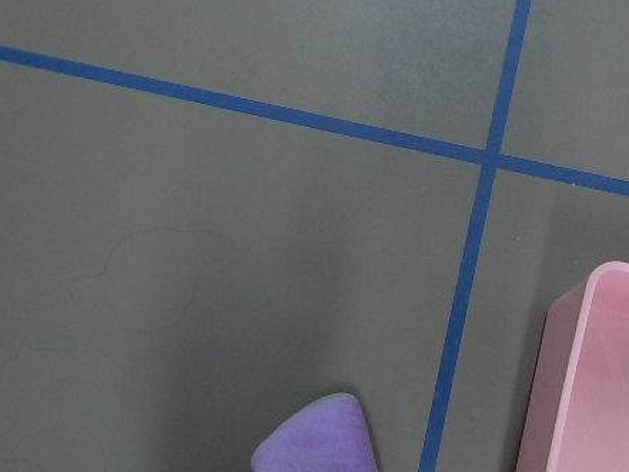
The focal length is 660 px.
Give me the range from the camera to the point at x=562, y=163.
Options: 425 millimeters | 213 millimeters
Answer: 425 millimeters
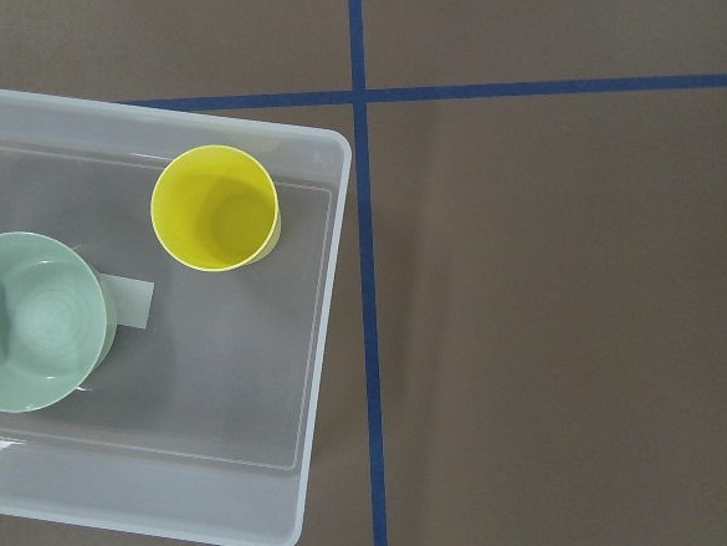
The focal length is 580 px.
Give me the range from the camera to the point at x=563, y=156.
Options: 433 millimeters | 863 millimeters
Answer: 433 millimeters
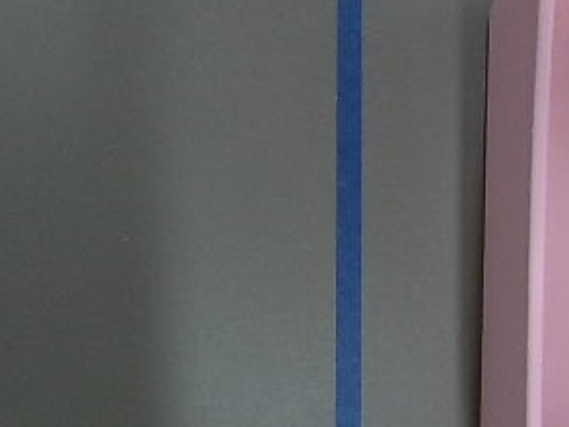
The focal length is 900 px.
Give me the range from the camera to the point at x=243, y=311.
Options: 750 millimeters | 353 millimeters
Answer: 353 millimeters
